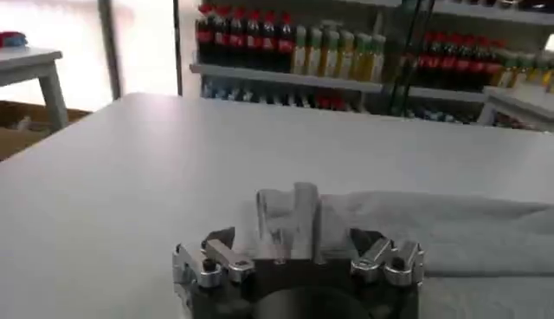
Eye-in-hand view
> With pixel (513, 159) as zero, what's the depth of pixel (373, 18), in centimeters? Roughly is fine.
106 cm.
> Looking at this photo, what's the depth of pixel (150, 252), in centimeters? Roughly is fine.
22 cm.
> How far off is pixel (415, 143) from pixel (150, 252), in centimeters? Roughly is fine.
45 cm.
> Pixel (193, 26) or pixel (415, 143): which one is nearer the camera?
Pixel (415, 143).
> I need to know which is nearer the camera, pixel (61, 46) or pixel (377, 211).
Pixel (377, 211).
